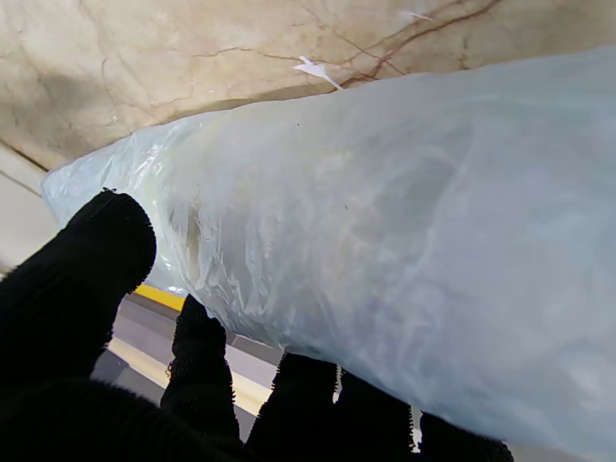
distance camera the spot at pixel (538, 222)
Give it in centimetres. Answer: 8.2
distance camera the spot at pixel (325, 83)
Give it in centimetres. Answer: 14.0
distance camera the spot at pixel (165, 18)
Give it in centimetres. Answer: 14.2
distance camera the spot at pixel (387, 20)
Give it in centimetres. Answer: 11.0
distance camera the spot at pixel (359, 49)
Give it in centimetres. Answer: 12.2
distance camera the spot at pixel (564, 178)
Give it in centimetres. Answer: 8.2
